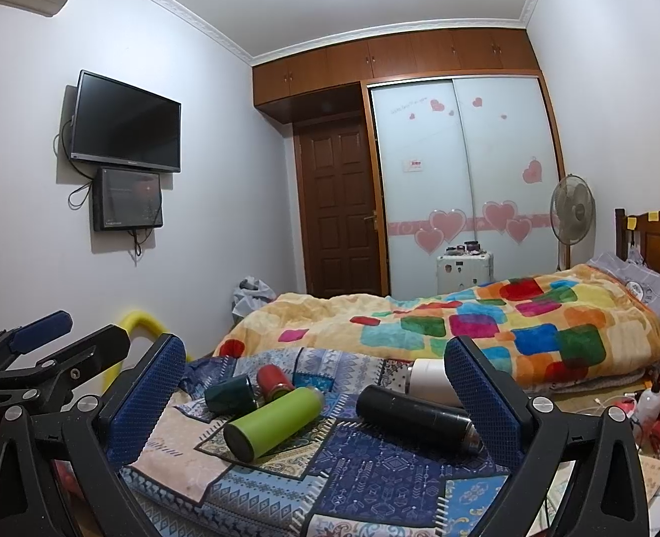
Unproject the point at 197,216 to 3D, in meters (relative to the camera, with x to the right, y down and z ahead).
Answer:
(-0.838, -0.327, 1.814)

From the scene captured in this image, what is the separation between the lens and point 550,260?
1.95 meters

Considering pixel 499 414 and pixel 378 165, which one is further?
pixel 378 165

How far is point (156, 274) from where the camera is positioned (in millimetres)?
1471

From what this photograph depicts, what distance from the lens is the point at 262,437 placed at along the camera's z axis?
0.38 metres

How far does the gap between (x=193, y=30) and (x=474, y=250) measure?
2.57m

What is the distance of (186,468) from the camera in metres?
0.34

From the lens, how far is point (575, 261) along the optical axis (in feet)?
5.52

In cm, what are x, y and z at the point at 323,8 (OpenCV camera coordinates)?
(-1.3, -196.2, 173.8)

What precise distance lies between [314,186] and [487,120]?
1.83m

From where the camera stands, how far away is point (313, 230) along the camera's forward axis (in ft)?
10.50

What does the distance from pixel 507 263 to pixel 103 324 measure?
2.58 metres

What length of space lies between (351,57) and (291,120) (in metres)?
1.07

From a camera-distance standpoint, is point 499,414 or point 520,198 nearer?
point 499,414

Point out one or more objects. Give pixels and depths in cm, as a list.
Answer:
- television (126, 128): 115.0 cm

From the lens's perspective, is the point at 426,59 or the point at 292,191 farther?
the point at 292,191

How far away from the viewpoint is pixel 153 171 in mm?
1392

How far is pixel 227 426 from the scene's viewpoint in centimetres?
37.7
